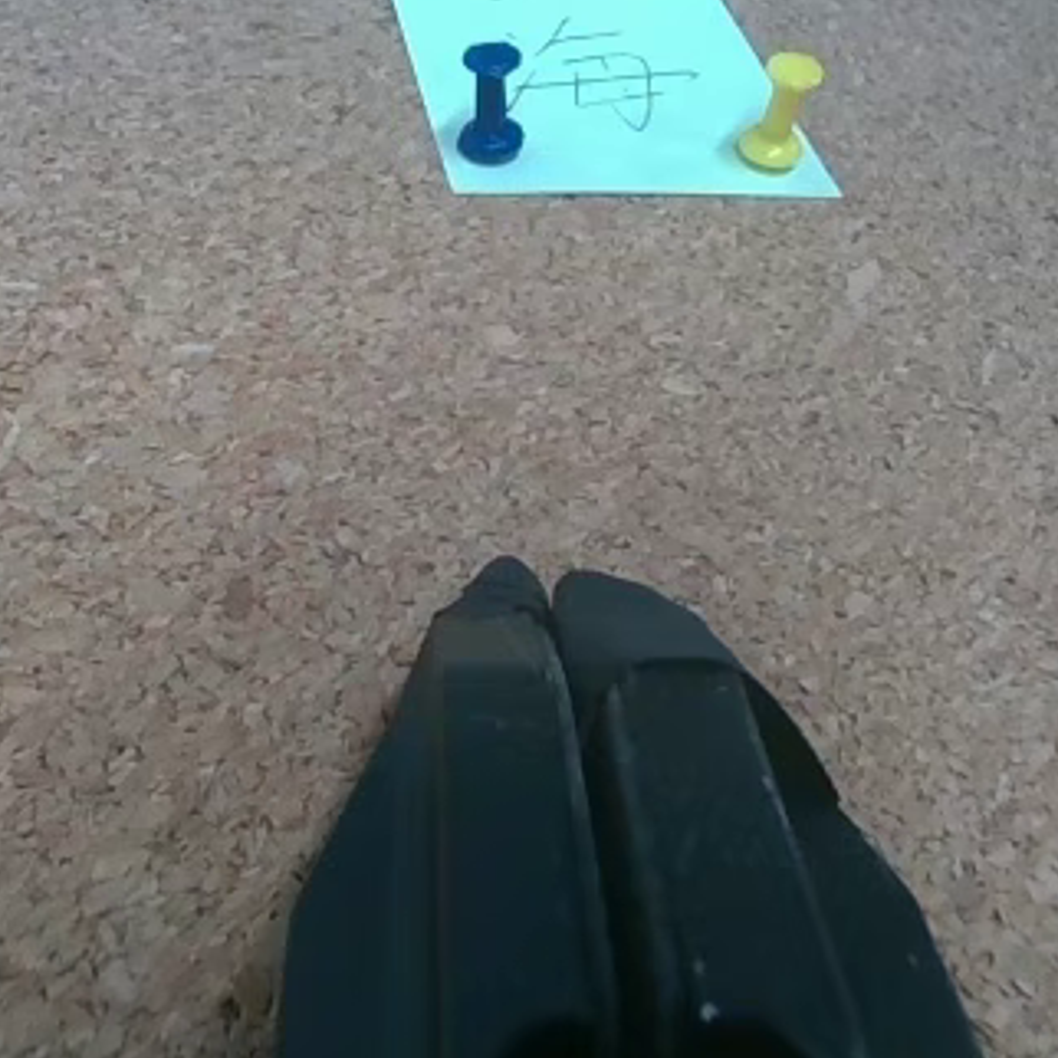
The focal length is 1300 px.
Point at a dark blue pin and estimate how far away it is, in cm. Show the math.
Location: (491, 96)
Edge pixels: (489, 44), (489, 162)
Apparent size = 162 - 44 = 118 px
True size ≈ 1.4 cm
Depth = focal length * true size / apparent size = 1300 * 1.4 / 118 = 15.4 cm
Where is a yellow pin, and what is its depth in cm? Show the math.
Location: (786, 110)
Edge pixels: (760, 168), (808, 52)
Apparent size = sqrt((808 - 760)^2 + (168 - 52)^2) = 126 px
True size ≈ 1.5 cm
Depth = focal length * true size / apparent size = 1300 * 1.5 / 126 = 15.5 cm
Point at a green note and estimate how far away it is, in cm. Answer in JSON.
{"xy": [583, 8], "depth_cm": 18.7}
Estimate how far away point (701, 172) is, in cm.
16.3
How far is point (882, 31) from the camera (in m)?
0.196
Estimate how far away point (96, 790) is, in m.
0.097
